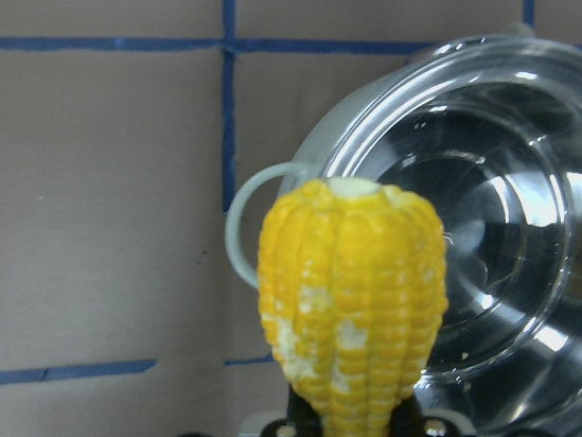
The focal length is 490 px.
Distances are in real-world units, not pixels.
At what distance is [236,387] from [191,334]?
57mm

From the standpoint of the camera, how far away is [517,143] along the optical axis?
1.146 feet

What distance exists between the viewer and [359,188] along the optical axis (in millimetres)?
133

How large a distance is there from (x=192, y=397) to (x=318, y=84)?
0.264 m

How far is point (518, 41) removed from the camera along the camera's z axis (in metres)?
0.258

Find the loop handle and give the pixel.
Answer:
(242, 217)

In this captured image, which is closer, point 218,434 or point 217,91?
point 217,91

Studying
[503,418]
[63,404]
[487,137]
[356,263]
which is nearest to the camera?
[356,263]

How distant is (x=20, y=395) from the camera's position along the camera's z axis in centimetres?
37.6

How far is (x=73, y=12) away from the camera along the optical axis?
35.4cm

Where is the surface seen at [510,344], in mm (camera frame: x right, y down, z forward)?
(165, 94, 364)

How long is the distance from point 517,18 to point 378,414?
14.89 inches

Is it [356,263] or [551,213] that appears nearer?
[356,263]

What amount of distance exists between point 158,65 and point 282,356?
297 mm

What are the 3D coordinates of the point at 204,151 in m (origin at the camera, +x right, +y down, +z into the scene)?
(-0.066, -0.051, 0.374)

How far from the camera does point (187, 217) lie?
0.377 m

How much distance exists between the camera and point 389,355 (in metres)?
0.119

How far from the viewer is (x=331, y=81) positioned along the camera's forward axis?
0.379 m
